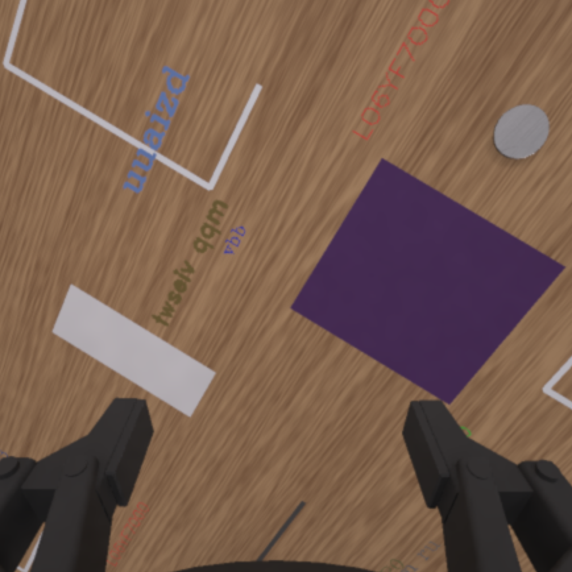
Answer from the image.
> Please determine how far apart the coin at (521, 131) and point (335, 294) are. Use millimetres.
Approximately 103 millimetres.
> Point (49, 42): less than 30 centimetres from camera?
yes
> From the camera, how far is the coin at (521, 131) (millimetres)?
It's about 154 millimetres away.
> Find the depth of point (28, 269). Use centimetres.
Point (28, 269) sits about 20.4 centimetres away.
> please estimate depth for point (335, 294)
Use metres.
Roughly 0.181 metres from the viewpoint.
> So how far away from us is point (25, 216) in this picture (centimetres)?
19.8 centimetres, roughly.
